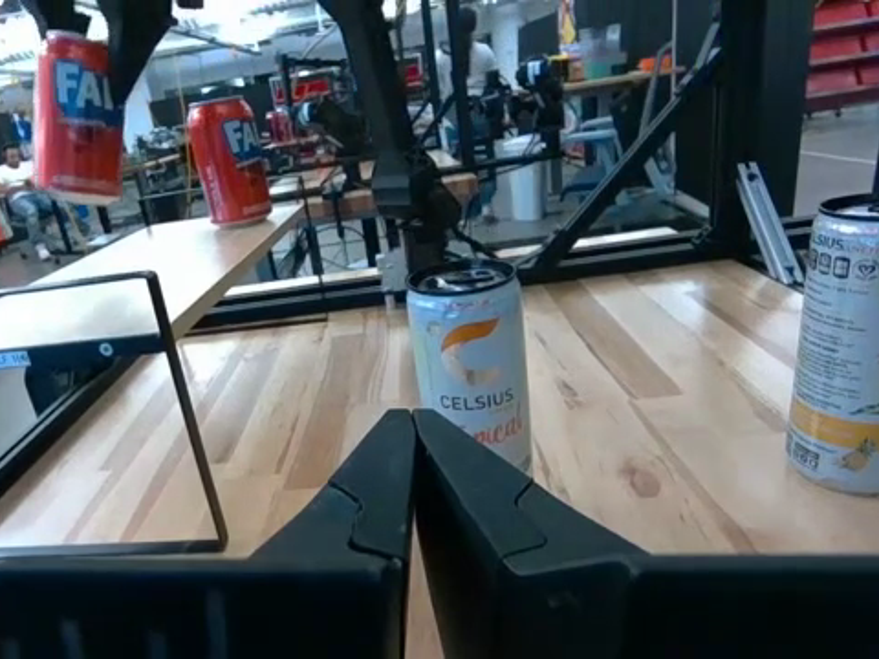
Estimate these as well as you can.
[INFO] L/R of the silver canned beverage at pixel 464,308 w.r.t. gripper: right
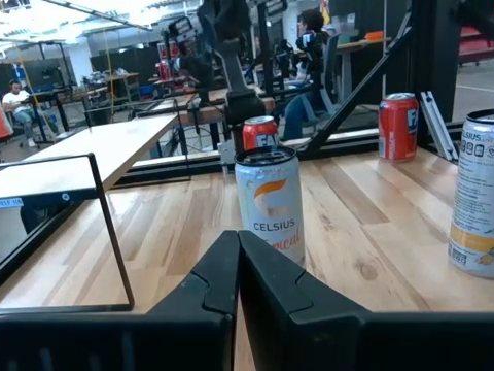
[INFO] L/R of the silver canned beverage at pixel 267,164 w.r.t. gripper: right
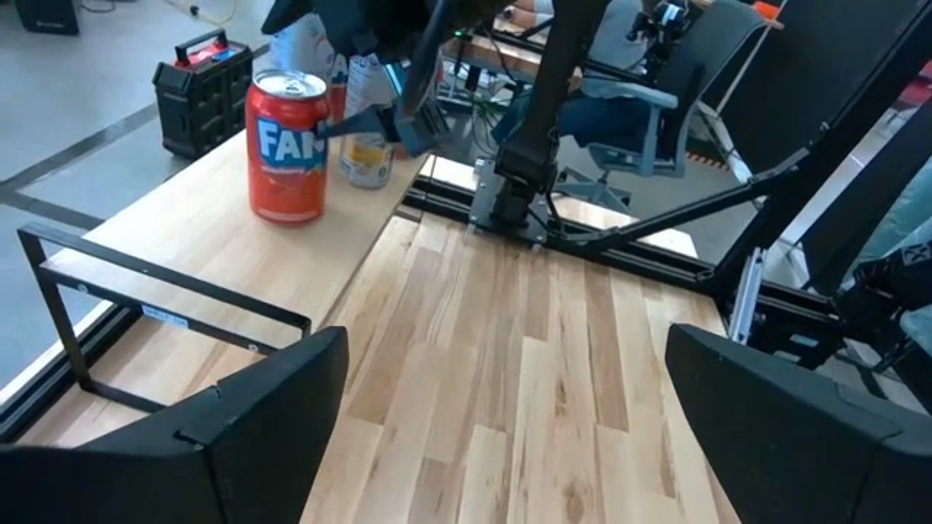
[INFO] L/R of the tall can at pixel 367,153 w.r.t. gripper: left
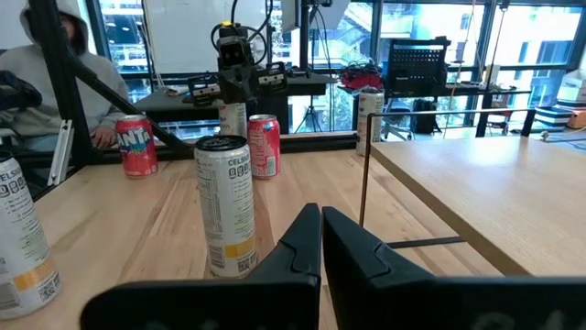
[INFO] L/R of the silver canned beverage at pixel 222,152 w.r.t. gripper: left
